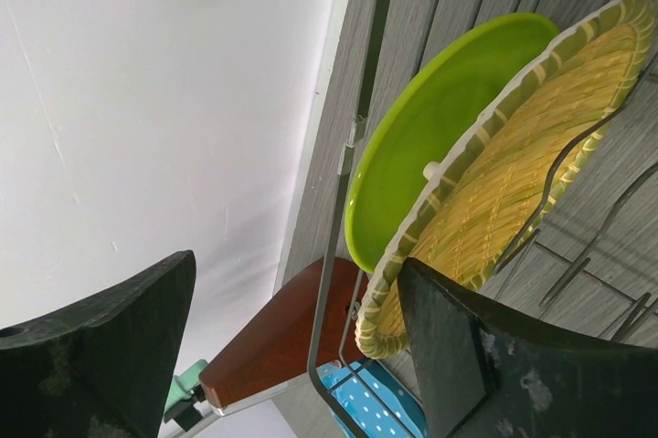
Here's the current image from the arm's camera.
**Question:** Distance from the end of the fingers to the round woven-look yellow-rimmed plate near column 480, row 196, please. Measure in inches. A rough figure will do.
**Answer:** Around 4 inches.

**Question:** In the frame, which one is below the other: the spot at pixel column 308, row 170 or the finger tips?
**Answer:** The finger tips.

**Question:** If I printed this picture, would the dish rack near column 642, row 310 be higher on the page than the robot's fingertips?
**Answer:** No.

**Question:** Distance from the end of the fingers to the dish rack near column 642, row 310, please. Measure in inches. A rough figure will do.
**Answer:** Around 9 inches.

